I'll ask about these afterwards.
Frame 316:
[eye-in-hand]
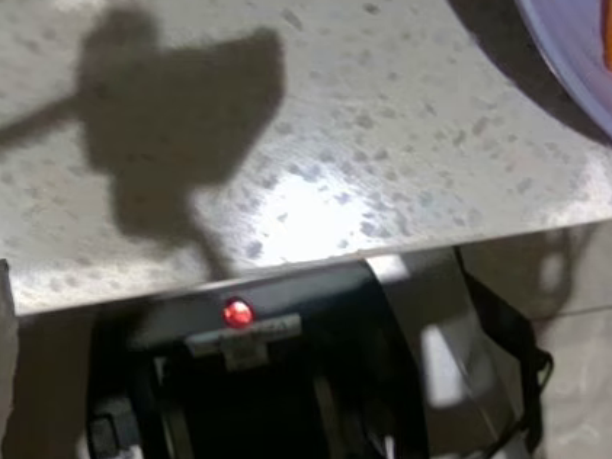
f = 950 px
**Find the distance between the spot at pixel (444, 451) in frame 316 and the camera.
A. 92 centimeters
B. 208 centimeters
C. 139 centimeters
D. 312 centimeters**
A. 92 centimeters

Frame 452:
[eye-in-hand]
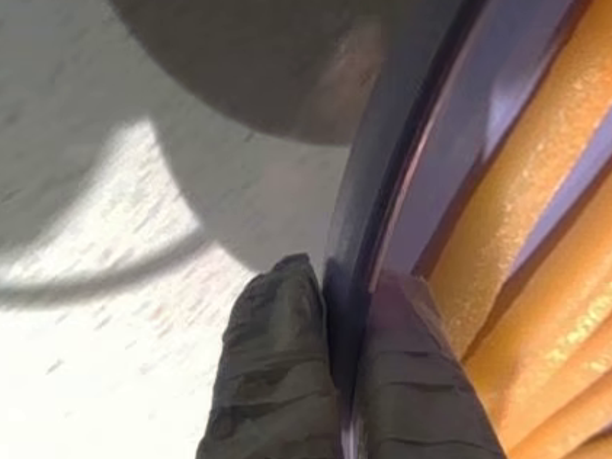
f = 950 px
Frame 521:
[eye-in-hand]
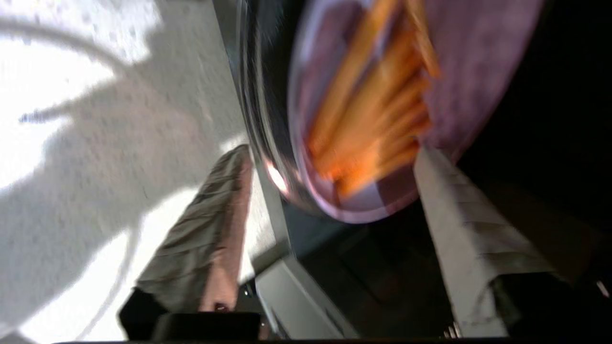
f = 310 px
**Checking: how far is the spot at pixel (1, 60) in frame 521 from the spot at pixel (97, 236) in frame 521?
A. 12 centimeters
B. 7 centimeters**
A. 12 centimeters

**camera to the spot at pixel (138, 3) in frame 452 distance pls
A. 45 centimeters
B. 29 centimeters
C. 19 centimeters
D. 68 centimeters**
C. 19 centimeters

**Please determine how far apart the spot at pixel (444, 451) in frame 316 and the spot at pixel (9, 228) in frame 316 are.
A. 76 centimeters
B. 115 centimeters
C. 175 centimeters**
A. 76 centimeters

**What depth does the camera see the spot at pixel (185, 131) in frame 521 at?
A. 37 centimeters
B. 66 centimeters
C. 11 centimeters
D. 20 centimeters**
D. 20 centimeters

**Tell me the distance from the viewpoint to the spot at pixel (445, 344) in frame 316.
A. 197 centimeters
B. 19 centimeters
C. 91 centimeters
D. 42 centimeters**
C. 91 centimeters

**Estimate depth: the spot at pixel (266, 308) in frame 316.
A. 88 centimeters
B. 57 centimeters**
A. 88 centimeters

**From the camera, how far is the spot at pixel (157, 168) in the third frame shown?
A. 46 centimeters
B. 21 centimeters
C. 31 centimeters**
B. 21 centimeters

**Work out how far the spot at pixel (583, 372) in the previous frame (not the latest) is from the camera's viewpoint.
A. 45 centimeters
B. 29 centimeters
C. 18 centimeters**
C. 18 centimeters

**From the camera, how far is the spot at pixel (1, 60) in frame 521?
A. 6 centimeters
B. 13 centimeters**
B. 13 centimeters

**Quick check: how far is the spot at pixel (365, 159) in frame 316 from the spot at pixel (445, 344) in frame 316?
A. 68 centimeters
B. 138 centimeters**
A. 68 centimeters

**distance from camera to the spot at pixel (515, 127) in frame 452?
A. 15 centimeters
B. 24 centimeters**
A. 15 centimeters

